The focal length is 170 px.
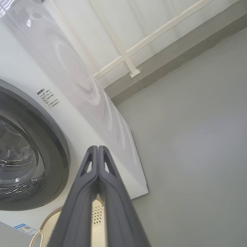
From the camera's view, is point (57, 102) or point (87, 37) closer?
point (57, 102)

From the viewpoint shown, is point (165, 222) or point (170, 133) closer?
point (165, 222)

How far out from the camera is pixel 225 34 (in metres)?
1.031

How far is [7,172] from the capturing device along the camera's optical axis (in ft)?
1.565

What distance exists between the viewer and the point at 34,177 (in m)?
0.445

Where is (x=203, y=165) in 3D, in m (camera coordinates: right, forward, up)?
(0.249, 0.577, -0.134)

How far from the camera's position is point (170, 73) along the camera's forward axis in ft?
3.653

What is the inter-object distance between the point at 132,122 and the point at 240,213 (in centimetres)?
60.9

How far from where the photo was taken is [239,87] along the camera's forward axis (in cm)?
74.7

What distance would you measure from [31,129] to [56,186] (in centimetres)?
19.3

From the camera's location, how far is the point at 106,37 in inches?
40.51

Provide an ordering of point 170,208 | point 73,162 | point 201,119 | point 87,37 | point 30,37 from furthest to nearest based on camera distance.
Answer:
point 87,37 → point 201,119 → point 170,208 → point 73,162 → point 30,37

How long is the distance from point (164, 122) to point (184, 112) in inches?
3.71

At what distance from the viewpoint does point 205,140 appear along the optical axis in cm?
64.7

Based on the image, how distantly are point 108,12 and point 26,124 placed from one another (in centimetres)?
91.7

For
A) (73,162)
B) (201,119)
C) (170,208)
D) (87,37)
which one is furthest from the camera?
(87,37)

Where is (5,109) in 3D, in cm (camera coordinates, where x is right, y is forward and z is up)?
(-24.8, 31.5, 2.9)

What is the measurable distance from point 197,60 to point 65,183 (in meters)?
1.009

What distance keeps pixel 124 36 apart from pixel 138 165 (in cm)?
81.8

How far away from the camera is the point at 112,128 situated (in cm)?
55.4

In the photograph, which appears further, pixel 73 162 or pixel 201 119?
pixel 201 119

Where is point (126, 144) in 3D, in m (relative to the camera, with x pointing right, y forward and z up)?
(0.008, 0.616, -0.076)

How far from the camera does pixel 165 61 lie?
1.089 meters
